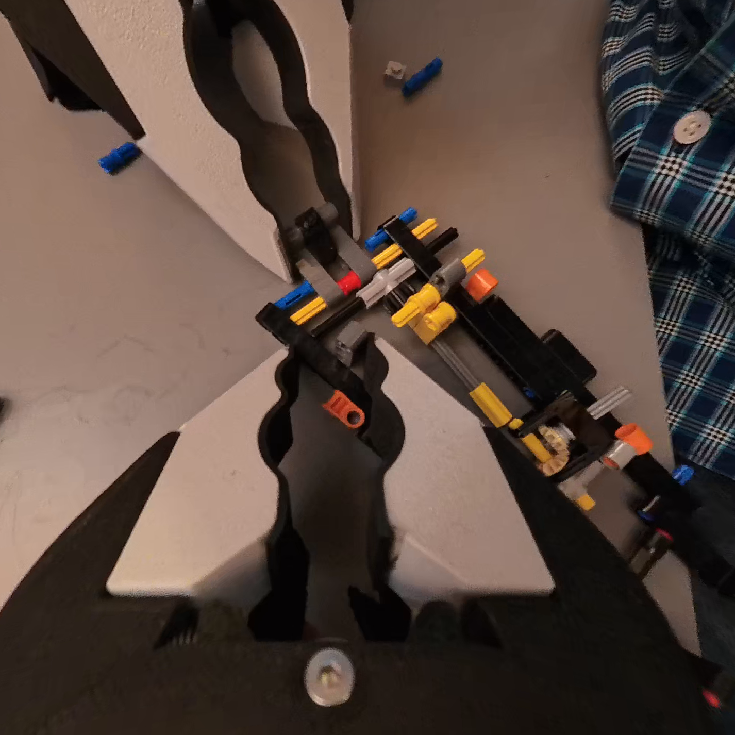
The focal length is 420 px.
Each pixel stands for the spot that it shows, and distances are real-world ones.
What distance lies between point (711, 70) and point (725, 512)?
18.4cm

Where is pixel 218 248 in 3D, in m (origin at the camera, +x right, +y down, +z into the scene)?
(-0.060, -0.047, 0.163)

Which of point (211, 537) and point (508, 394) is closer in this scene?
point (211, 537)

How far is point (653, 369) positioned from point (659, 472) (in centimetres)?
4.5

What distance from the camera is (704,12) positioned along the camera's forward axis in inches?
6.34

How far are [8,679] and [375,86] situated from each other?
230 mm

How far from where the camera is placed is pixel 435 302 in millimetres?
144

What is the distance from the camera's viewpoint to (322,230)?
0.516ft

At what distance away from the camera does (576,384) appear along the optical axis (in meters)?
0.154

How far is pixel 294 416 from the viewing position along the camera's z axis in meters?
0.149

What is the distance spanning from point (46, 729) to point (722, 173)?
0.233 metres

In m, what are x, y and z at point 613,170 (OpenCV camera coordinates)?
(0.110, -0.089, 0.206)

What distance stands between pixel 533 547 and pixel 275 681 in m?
0.045

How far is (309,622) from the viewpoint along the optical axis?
130mm

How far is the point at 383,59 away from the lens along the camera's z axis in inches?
8.00

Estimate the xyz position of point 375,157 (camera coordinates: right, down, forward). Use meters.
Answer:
(0.002, -0.090, 0.187)

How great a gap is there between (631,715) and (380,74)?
0.762 feet

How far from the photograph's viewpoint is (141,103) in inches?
4.24

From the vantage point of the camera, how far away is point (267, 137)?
180mm

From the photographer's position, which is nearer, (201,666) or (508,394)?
(201,666)
